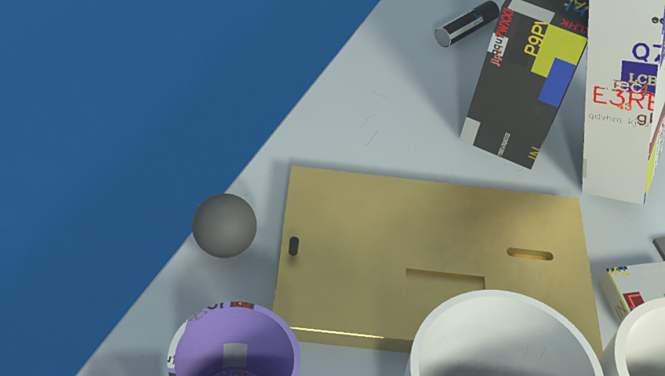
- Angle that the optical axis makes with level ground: 50°
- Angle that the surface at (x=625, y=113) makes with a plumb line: 0°
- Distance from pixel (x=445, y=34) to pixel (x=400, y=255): 24 centimetres
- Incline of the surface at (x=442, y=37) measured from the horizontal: 90°
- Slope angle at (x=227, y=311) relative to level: 87°
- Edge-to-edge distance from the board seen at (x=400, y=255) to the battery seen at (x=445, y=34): 16 centimetres
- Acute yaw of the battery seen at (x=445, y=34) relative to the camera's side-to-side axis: 42°
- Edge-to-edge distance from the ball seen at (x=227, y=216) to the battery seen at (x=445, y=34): 26 centimetres
